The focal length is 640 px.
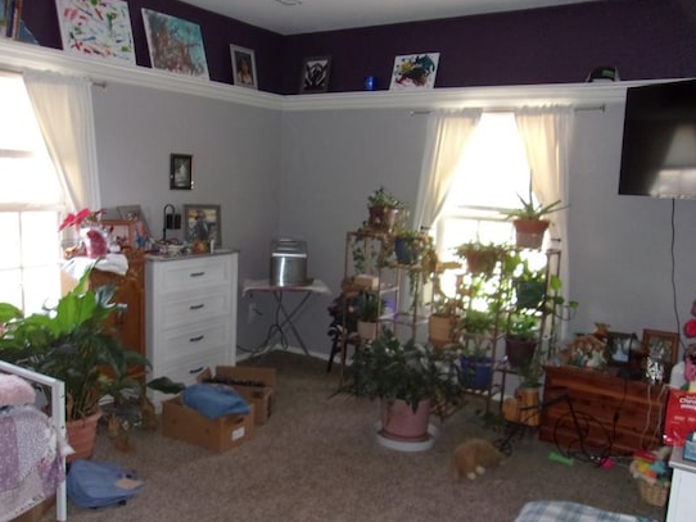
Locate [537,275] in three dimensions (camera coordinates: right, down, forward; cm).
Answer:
(116, 9, 390)

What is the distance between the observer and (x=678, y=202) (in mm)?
3775

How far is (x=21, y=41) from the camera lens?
3325 mm

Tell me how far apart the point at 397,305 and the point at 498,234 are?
893 millimetres

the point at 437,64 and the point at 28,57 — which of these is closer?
the point at 28,57

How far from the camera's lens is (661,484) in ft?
9.66

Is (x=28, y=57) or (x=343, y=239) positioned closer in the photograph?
(x=28, y=57)

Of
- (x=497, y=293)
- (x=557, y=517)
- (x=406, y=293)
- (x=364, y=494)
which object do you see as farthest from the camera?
(x=406, y=293)

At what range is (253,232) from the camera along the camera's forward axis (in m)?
5.10

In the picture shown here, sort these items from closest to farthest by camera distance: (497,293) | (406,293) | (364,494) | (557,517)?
(557,517)
(364,494)
(497,293)
(406,293)

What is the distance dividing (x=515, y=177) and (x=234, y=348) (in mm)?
2258

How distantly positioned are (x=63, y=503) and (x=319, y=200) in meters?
3.08

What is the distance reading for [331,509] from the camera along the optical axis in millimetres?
2834

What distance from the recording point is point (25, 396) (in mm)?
2401

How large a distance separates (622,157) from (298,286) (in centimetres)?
234

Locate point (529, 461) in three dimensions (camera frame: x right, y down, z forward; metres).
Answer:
(0.98, 1.08, 3.43)

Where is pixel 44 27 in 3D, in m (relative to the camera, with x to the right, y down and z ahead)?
(-1.69, -1.30, 3.55)

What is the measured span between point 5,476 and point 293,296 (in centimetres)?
311

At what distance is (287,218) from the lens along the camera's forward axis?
5331mm

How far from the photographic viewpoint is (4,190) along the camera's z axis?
11.4ft

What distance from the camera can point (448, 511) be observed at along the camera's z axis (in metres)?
2.87

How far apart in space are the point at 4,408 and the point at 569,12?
3.83 meters

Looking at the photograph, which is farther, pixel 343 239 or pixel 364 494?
pixel 343 239
